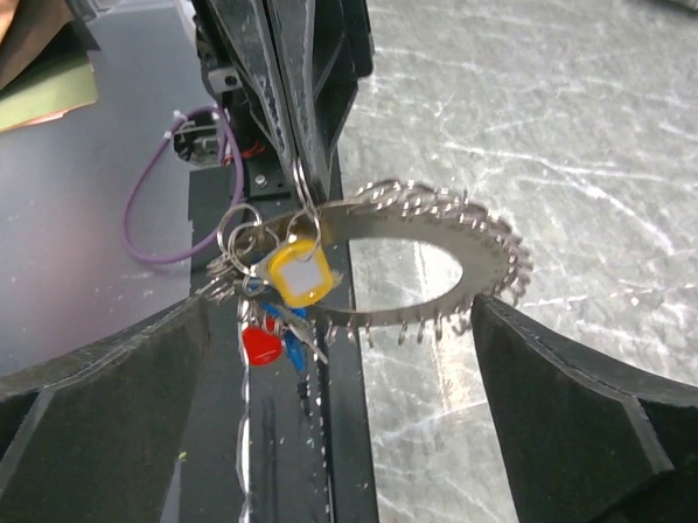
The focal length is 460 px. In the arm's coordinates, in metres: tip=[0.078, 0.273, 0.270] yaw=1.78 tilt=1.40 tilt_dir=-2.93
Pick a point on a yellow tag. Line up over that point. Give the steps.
Yellow tag: at (301, 278)
Going straight down, the gripper lands at: (367, 429)
Error right in the image ~ -0.016 m
Error up in the image ~ 0.017 m
Image right, in the arm's axes = (cos(yaw), sin(yaw)) = (cos(1.78), sin(1.78)) = (-0.208, 0.978)
Image up, in the arm's axes = (-sin(yaw), cos(yaw)) = (-0.978, -0.208)
Move = error right * image right + error up * image up = -0.016 * (-0.208, 0.978) + 0.017 * (-0.978, -0.208) = (-0.013, -0.019) m
Target = tip + move = (0.078, 0.273) + (-0.013, -0.019) = (0.065, 0.254) m
Distance to move = sqrt((-0.013)**2 + (-0.019)**2) = 0.023 m
Lined up already (within 0.02 m)? 0.023 >= 0.02, so no
